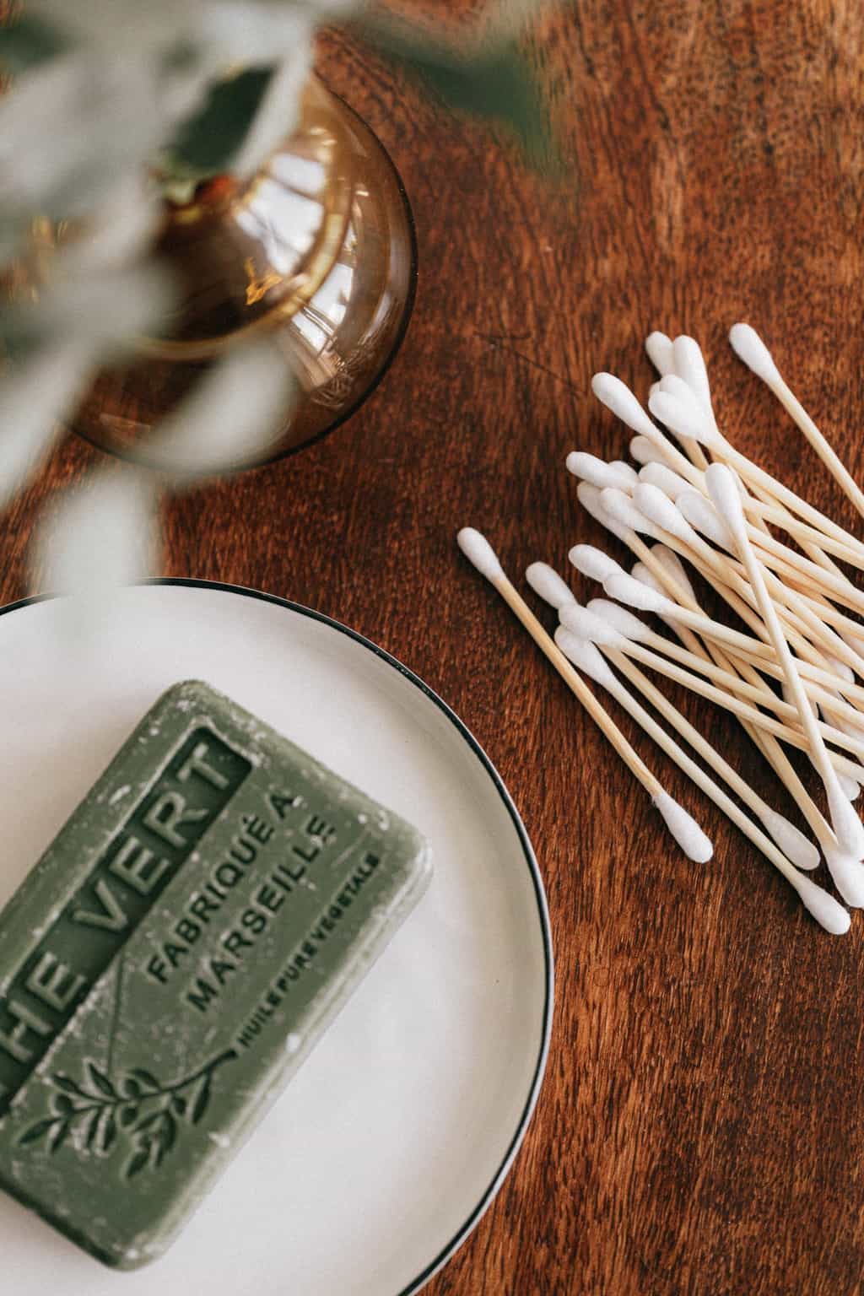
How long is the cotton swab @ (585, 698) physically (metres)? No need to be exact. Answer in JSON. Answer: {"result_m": 0.08}
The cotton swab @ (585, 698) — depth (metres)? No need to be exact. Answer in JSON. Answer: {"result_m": 0.29}
